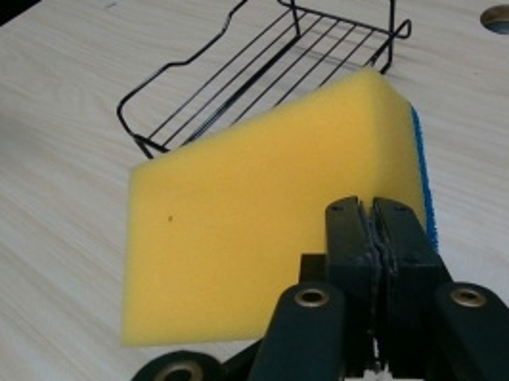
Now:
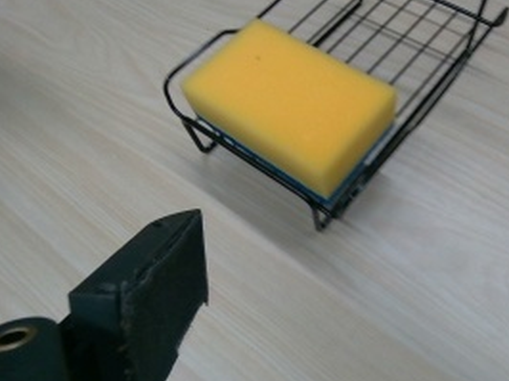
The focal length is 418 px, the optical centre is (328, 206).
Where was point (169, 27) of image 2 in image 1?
[134, 72]
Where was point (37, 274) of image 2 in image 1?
[8, 284]
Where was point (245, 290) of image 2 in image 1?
hidden
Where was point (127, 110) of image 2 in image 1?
[95, 141]
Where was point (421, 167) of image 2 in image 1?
hidden
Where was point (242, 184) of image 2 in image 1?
hidden
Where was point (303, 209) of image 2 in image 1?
hidden
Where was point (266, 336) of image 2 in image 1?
hidden
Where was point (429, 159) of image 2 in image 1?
hidden
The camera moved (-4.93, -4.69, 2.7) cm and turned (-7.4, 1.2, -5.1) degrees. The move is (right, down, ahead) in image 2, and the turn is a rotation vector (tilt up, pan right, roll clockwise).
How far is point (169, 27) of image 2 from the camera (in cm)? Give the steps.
Same point in image 1: (134, 72)
Lens distortion: small
Corrected for the turn = (134, 72) rotated by (7.4, -1.2, 5.1) degrees = (128, -11)
Parallax in x = 128 - 169 = -41 px
Pixels from centre = 128 - 328 = -200 px
Depth = (focal length × move right - pixels from centre × move ahead) / parallax = (418 × (-4.93) - (-200) × 2.7) / (-41) = (-2060.74 - (-540)) / (-41) = -1520.74 / (-41) = 37.1 cm
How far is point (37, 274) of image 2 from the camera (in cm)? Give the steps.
Same point in image 1: (8, 284)
Lens distortion: small
Corrected for the turn = (8, 284) rotated by (7.4, -1.2, 5.1) degrees = (-6, 201)
Parallax in y = 201 - 274 = -73 px
Pixels from centre = 201 - 206 = -5 px
Depth = (focal length × move down - pixels from centre × move ahead) / parallax = (418 × (-4.69) - (-5) × 2.7) / (-73) = (-1960.42 - (-13.5)) / (-73) = -1946.92 / (-73) = 26.7 cm
